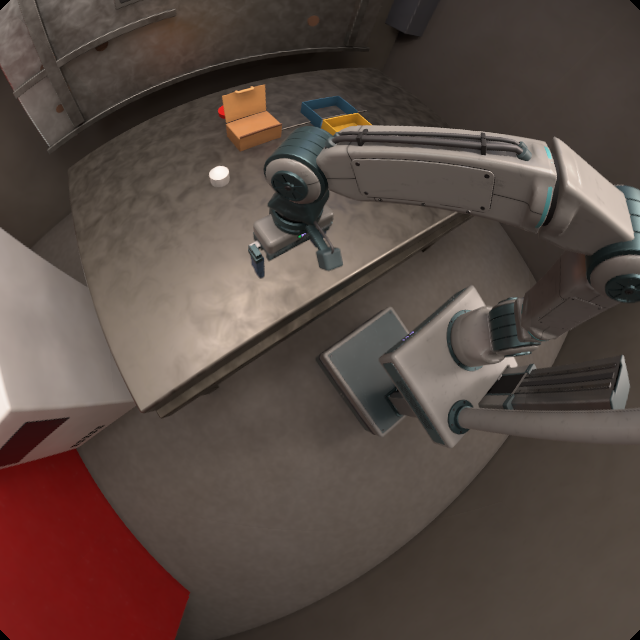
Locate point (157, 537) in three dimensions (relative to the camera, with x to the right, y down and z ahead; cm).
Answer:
(-95.9, 128.4, 100.4)

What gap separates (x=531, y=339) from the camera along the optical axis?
0.373 metres

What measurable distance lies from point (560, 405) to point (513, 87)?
2.241 meters

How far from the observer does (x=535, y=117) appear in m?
1.103

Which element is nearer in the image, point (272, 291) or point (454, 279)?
point (272, 291)

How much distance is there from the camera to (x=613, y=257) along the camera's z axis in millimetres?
124

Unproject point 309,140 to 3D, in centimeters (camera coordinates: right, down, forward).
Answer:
(-1.0, -17.5, 22.1)

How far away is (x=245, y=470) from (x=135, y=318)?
40.48 inches

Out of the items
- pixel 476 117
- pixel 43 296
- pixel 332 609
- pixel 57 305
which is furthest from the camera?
pixel 476 117

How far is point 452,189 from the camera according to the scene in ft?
0.594

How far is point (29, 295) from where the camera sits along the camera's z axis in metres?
0.547

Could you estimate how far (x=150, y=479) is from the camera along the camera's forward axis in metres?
1.098

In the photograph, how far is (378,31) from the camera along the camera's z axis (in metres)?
1.314

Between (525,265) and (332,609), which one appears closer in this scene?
(332,609)

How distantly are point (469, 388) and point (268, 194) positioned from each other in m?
0.775

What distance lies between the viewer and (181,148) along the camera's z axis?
71.2 cm

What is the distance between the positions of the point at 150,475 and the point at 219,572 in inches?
29.08

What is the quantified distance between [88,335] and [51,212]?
1.297 m

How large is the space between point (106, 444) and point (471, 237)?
292.3cm

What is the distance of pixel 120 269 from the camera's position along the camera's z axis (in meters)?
0.594

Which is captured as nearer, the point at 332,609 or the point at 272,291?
the point at 272,291

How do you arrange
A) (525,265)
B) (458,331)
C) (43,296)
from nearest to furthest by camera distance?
(458,331)
(43,296)
(525,265)

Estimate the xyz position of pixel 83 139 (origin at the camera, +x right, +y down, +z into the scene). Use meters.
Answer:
(-1.504, -1.148, 0.943)
